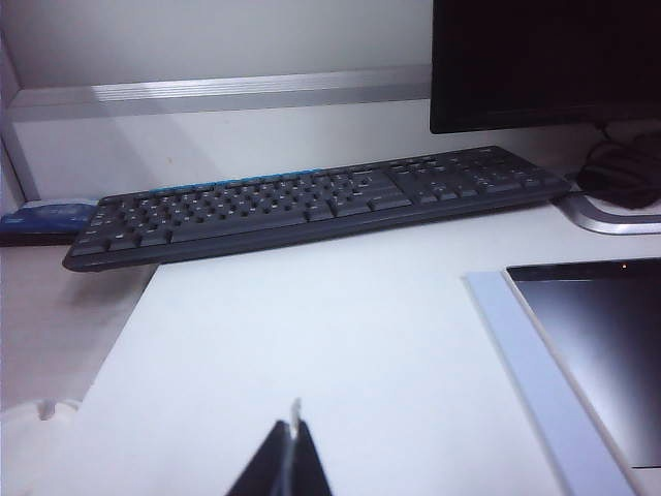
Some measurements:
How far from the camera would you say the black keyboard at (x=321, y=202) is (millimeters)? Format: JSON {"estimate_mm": 423}
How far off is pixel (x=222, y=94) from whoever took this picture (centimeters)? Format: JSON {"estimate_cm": 54.4}
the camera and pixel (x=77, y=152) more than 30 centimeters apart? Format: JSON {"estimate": true}
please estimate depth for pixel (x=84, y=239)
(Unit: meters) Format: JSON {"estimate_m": 0.385}
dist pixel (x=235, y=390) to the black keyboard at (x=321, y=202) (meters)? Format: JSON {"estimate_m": 0.208}
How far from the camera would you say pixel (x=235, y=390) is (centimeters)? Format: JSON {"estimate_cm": 25.7}
